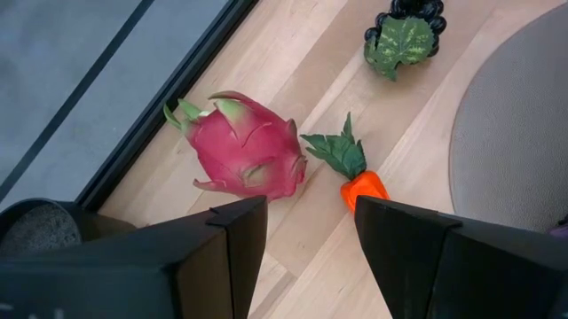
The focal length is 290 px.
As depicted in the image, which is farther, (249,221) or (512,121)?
(512,121)

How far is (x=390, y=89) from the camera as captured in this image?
32.0cm

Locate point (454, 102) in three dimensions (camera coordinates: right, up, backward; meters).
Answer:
(0.178, 0.064, -0.302)

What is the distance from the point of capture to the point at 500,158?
280 mm

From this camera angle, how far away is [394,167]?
0.30 meters

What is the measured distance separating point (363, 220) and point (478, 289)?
1.91 inches

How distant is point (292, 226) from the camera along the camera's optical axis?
11.99 inches

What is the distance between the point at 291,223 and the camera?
30.5 cm

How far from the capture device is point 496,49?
1.008 ft

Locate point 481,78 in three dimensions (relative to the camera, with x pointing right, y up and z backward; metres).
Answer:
(0.207, 0.089, -0.303)

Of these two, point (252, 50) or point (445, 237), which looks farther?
point (252, 50)

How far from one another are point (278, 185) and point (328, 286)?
0.378ft

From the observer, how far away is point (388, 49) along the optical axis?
266 millimetres

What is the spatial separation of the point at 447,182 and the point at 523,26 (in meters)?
0.19

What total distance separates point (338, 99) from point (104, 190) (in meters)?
0.30

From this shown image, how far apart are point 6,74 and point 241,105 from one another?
4.133 ft

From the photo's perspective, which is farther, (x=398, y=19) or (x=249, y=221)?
(x=398, y=19)

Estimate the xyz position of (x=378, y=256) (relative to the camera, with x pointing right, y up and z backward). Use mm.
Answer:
(28, -29, -87)

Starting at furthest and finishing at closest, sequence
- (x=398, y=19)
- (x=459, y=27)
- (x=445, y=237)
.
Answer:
(x=459, y=27), (x=398, y=19), (x=445, y=237)

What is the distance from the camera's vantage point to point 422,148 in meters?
0.30

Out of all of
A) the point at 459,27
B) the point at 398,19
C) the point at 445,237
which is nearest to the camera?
the point at 445,237

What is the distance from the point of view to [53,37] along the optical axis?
1007 mm

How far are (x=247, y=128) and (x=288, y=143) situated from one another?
41mm
